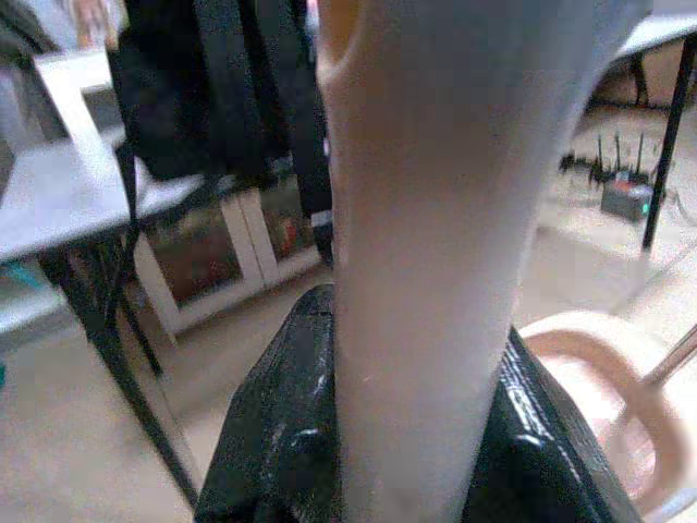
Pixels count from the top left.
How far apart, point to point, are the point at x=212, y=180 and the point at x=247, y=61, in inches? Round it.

6 inches

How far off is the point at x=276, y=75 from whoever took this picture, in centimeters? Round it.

48 centimeters

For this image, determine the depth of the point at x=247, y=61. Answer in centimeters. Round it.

46 centimeters

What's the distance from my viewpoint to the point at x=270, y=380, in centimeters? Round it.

6 centimeters

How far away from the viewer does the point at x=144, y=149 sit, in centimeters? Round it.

55 centimeters

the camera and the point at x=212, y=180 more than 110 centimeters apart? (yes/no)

no

